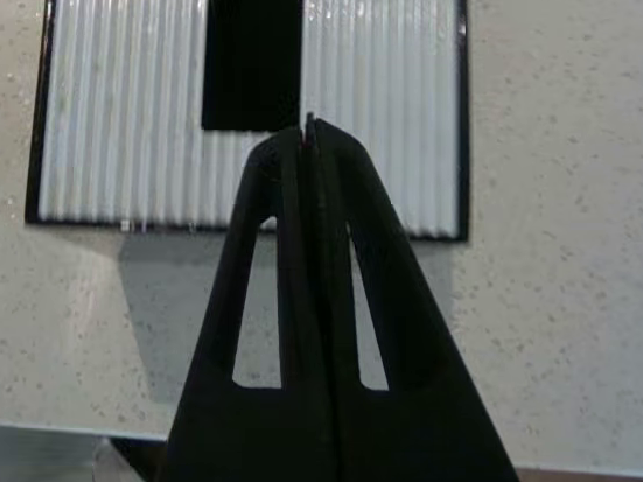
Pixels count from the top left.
Question: Estimate depth: the spot at (x=612, y=74). I need it in cm.
Answer: 40.4 cm.

Question: Find how much deeper the spot at (x=538, y=298) is than the spot at (x=147, y=116) in this image. I need it in cm.
Answer: 16.6 cm.

Question: What depth would a depth sensor at the camera report for the spot at (x=606, y=104)? I need it in cm.
Answer: 40.1 cm.

Question: Between the spot at (x=619, y=217) and the spot at (x=159, y=177), which is further from where the shot was taken?
Answer: The spot at (x=619, y=217).

Question: The spot at (x=46, y=281) — depth? I need it in cm.
Answer: 36.3 cm.

Question: How far apart, point to point, are the spot at (x=46, y=281) and the spot at (x=147, y=116)? I need it in cm.
Answer: 17.5 cm.

